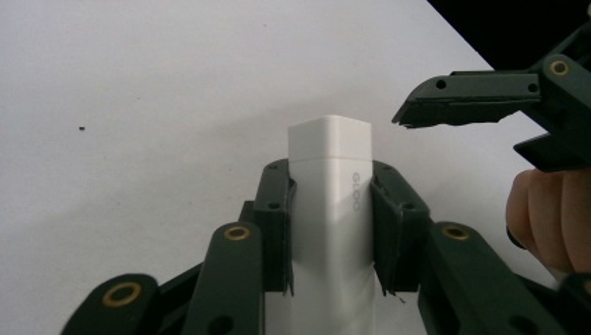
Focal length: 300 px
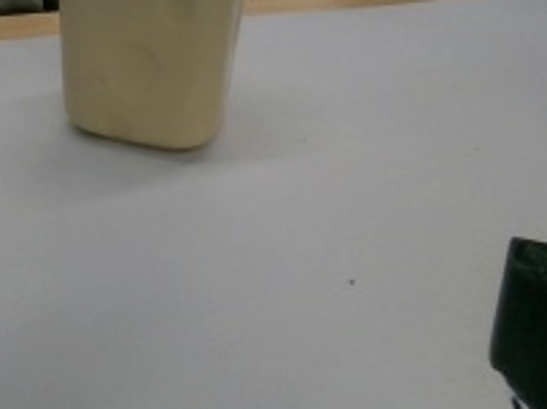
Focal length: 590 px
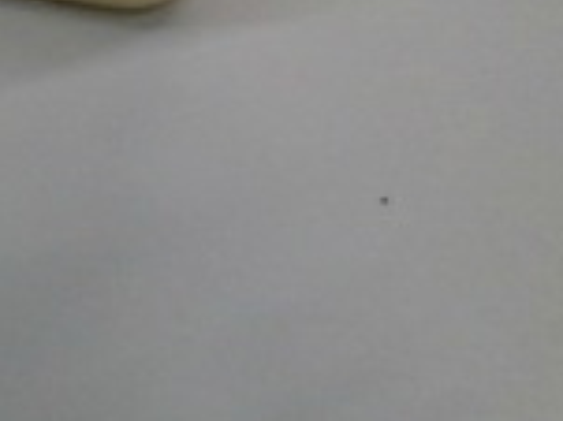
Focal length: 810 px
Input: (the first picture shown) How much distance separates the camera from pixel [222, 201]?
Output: about 14.8 centimeters
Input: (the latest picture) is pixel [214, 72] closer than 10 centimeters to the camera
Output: no
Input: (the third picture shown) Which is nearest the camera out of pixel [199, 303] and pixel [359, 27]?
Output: pixel [199, 303]
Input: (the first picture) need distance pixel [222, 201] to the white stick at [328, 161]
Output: about 7.9 centimeters
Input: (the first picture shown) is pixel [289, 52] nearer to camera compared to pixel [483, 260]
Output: no
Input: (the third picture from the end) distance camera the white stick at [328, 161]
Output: about 8.6 centimeters
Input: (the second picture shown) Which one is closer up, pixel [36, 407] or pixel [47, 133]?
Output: pixel [36, 407]
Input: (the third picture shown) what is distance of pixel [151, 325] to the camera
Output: about 19.3 centimeters
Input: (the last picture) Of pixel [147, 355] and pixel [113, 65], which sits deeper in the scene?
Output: pixel [113, 65]
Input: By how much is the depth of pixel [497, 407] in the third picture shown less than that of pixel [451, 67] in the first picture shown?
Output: 16.1 centimeters
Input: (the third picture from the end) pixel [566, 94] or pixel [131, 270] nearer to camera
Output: pixel [566, 94]
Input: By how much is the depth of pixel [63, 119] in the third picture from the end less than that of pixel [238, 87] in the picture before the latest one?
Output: 24.6 centimeters
